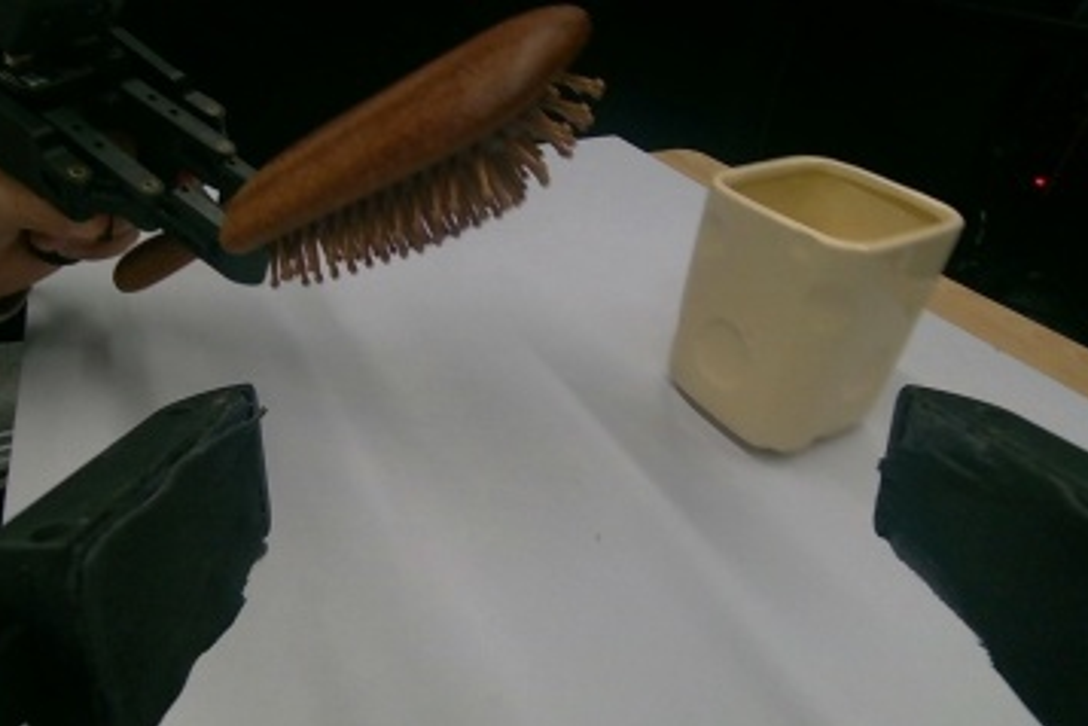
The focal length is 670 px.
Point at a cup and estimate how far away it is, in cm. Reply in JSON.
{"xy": [827, 242], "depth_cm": 24.1}
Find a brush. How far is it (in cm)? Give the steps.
Pixel: (412, 169)
Opposite edges: (383, 92), (461, 230)
Apparent size = sqrt((461 - 383)^2 + (230 - 92)^2) = 159 px
Physical size: about 5.0 cm
Depth = focal length * physical size / apparent size = 670 * 5.0 / 159 = 21.1 cm
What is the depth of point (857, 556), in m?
0.267
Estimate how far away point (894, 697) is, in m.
0.220
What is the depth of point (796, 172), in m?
0.309
